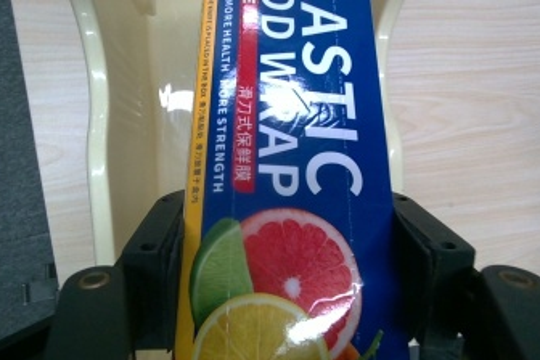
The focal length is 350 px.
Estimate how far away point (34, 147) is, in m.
0.953
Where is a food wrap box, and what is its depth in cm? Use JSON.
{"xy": [290, 306], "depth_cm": 7.7}
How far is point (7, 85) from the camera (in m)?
0.930
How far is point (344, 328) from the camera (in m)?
0.078
